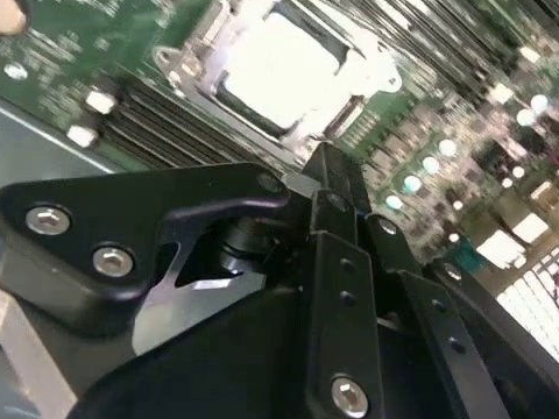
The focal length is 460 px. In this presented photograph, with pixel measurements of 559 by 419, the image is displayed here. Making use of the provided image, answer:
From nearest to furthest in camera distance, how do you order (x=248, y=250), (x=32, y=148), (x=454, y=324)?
1. (x=454, y=324)
2. (x=248, y=250)
3. (x=32, y=148)

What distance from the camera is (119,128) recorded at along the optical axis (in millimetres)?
234

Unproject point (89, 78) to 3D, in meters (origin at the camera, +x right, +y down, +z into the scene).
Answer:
(-0.092, -0.063, 0.224)

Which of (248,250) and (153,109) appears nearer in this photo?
(248,250)

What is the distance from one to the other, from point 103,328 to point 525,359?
0.082 meters

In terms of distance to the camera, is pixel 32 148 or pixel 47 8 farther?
pixel 32 148

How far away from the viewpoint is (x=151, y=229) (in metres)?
0.082

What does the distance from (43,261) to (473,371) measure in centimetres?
7.0

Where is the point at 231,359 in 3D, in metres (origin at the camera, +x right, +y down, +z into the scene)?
(-0.007, 0.022, 0.070)

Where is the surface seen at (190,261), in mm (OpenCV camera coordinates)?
(-20, 12, 108)

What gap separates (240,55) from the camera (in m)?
0.211

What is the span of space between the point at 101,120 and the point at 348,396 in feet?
0.647

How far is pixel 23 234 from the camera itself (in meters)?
0.068

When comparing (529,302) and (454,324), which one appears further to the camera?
(529,302)

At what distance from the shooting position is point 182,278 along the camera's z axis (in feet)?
0.339

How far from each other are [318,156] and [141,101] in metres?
0.115

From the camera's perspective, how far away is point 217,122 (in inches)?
9.29

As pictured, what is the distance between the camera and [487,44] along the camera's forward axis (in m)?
0.212

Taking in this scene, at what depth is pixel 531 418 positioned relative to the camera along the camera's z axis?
8.8 centimetres

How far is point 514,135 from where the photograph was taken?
0.241 meters

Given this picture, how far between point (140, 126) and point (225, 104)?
0.150 ft

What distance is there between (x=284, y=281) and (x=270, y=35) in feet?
0.452

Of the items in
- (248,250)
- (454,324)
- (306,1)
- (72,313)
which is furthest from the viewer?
(306,1)
